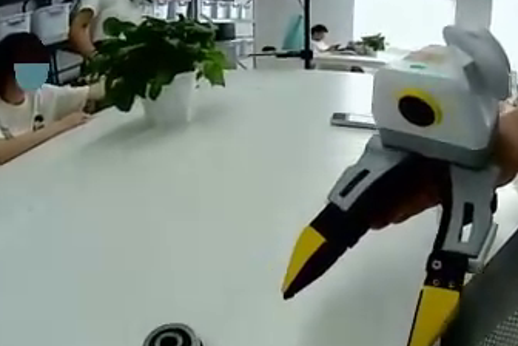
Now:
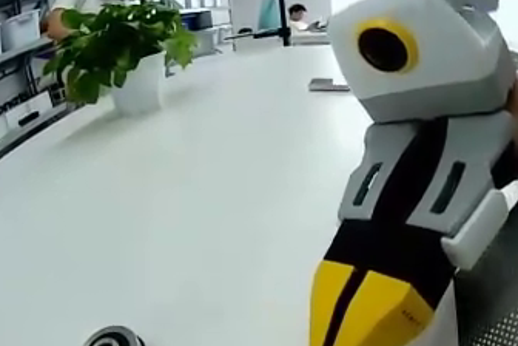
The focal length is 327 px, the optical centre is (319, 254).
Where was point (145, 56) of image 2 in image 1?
[180, 73]
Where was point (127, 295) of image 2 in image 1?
[178, 298]
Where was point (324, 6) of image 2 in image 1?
[346, 29]
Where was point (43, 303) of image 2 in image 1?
[93, 297]
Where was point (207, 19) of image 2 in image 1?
[231, 30]
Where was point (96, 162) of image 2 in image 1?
[132, 171]
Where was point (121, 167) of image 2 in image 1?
[158, 180]
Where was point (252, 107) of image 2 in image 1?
[279, 136]
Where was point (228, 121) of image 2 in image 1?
[258, 148]
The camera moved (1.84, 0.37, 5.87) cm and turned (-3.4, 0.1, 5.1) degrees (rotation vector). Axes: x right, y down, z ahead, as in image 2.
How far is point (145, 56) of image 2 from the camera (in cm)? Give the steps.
Same point in image 1: (180, 73)
Lens distortion: too large to triangulate
Depth ≈ 54.6 cm
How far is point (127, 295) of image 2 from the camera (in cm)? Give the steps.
Same point in image 1: (178, 298)
Lens distortion: too large to triangulate
Depth ≈ 20.1 cm
